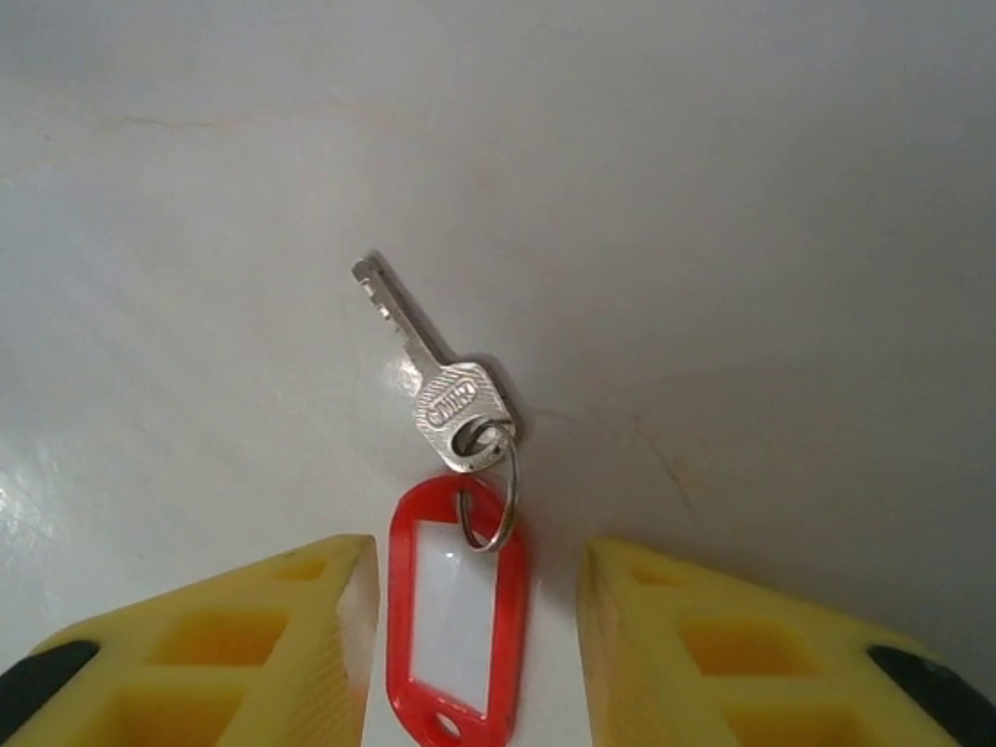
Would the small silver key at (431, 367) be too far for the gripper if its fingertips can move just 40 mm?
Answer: No
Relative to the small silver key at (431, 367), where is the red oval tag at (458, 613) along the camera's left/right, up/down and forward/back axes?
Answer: 4 mm to the right, then 36 mm down, then 1 mm back
